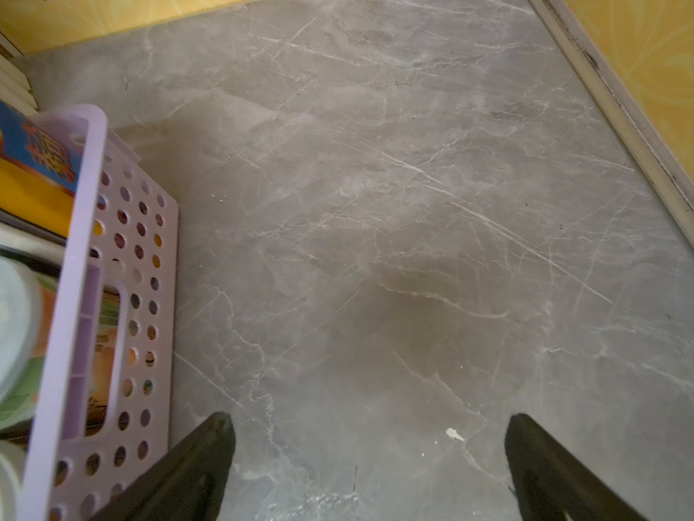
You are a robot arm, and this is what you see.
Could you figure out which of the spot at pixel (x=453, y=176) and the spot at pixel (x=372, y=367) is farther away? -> spot at pixel (x=453, y=176)
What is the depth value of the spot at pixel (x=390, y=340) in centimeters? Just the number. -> 19.1
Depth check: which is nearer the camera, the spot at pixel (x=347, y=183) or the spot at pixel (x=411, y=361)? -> spot at pixel (x=411, y=361)
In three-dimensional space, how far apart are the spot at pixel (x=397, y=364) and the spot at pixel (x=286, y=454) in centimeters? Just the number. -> 8.3
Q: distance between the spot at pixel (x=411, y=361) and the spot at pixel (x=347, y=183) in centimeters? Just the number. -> 13.4
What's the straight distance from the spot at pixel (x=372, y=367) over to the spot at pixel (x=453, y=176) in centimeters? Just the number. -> 14.7
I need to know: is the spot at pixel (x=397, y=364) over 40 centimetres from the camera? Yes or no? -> No.
